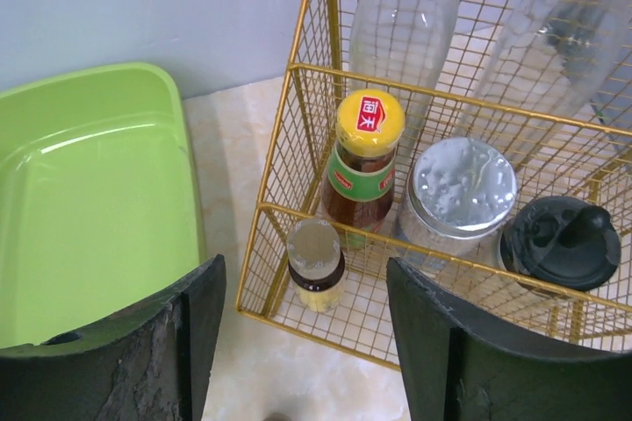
sideways move needed to align with the yellow-capped sauce bottle at x=358, y=177, in inches?
1.1in right.

Tool tip moves 1.8in along its heading. Still short of the yellow-capped sauce bottle at x=358, y=177 afterwards? Write 1 for yes and 0 for no.
1

find the forward offset of the silver-lidded jar at x=462, y=184 from the fingertips along the gripper's axis
Measure in inches.
Approx. 2.5in.

What's the straight-line gap from fingertip to the lime-green plastic tub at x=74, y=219, in inches?
Approx. 15.6in.

